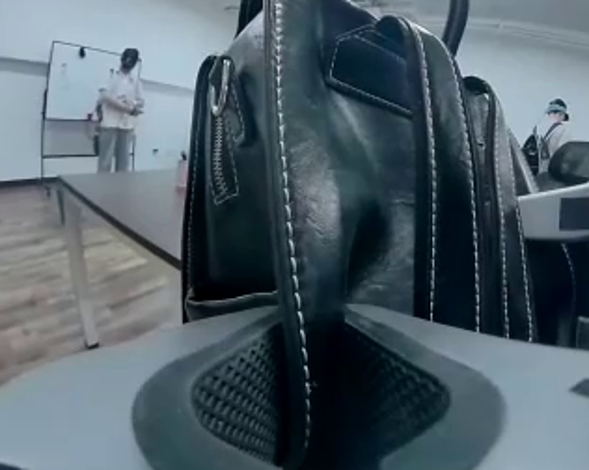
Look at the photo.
Q: i need the depth for the spot at pixel (51,241)
Use feet. Round it.
A: 6 feet
Q: From the camera's viewpoint, is the spot at pixel (420,64) closer in than the spot at pixel (515,58)?
A: yep
Q: Where along the depth axis is the spot at pixel (77,172), counting from the camera? Use feet. Round it.
A: 10 feet
Q: Report the depth value at the spot at pixel (129,84). Use feet. Round it.
A: 8 feet
